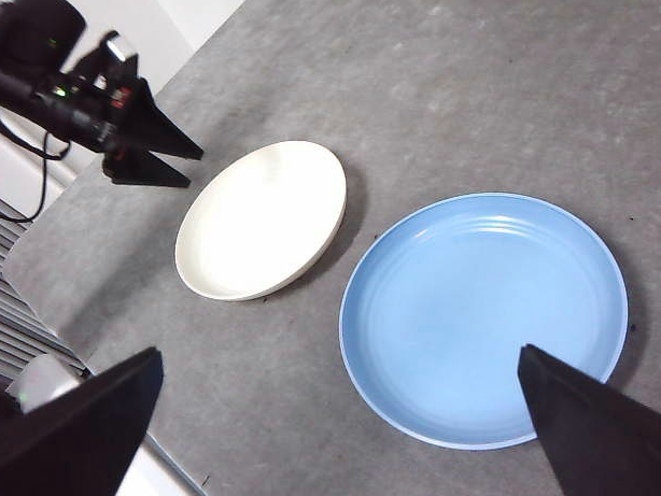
**Question:** What's the range from the camera to the white plate at (262, 216) (inches)?
**Answer:** 20.8in

**Question:** distance the spot at (610, 110) and the blue plate at (482, 315)
Report lengths in inches.
**Answer:** 8.7in

**Question:** How far into the scene is the spot at (524, 383), counting from the camera (inches)?
**Answer:** 4.6in

